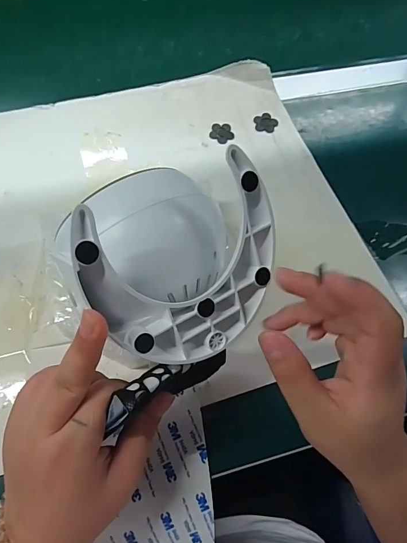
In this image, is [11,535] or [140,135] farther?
[140,135]

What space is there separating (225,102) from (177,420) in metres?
0.34

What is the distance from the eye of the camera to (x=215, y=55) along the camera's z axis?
1.535 feet

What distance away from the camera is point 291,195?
14.83 inches

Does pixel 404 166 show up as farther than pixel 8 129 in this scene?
Yes

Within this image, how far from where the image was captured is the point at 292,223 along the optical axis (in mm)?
357

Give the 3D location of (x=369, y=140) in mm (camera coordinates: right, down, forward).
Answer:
(178, -141, 420)

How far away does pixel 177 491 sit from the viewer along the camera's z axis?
24.0 centimetres

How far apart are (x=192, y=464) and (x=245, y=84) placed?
1.323 feet

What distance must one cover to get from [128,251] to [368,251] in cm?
25.3

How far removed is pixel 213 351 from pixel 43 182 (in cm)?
24.9

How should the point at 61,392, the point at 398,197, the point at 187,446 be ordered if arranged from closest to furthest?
the point at 61,392, the point at 187,446, the point at 398,197

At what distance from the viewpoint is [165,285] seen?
20.8 centimetres

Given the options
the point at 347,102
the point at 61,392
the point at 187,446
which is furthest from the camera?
the point at 347,102

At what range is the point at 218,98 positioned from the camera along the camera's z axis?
419 mm

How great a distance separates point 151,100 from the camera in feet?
1.32

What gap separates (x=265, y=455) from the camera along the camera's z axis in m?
0.26

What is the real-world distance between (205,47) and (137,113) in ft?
0.50

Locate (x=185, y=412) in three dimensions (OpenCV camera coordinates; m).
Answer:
(-0.015, 0.108, 0.263)

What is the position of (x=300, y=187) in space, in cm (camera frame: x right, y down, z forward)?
(9.7, -8.5, 38.4)

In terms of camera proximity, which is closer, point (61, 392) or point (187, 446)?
point (61, 392)

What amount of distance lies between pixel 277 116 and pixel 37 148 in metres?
0.26

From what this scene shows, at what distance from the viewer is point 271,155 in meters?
0.40
